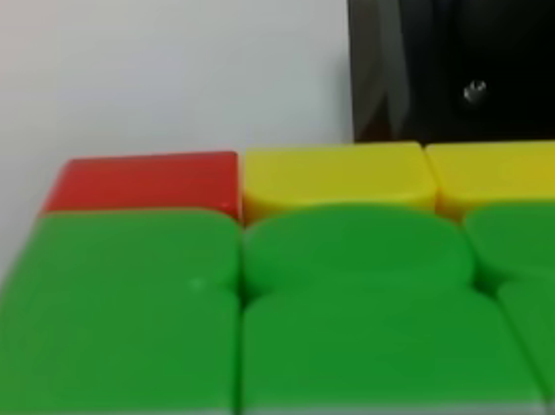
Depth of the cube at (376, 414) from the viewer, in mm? 72 millimetres
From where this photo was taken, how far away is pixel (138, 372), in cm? 7.6 centimetres
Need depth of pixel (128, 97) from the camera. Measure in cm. 48.1 centimetres
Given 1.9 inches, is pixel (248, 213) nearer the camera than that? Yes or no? No
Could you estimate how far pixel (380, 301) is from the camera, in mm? 85 millimetres
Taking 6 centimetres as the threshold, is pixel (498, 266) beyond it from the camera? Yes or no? Yes
